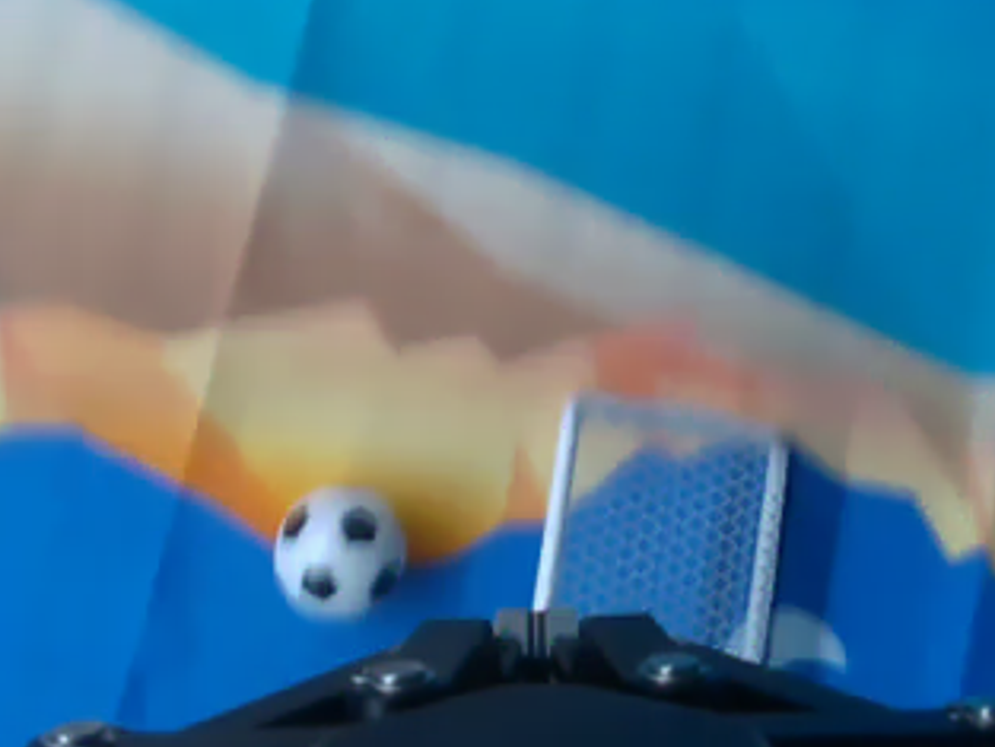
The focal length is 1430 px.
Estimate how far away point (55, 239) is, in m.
0.40
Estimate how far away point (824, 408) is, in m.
0.40
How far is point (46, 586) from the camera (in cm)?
38.9
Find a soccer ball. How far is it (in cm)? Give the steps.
Position in the image: (338, 554)
Edge pixels: (274, 553), (405, 553)
Size in the image = 405 - 274 = 131 px
Actual size ≈ 3.3 cm
Distance = focal length * actual size / size in the image = 1430 * 3.3 / 131 = 36.0 cm
